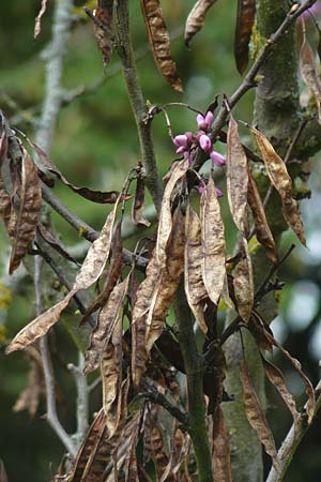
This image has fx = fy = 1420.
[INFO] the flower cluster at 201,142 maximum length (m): 0.06
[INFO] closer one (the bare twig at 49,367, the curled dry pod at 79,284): curled dry pod
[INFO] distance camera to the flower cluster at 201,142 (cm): 94
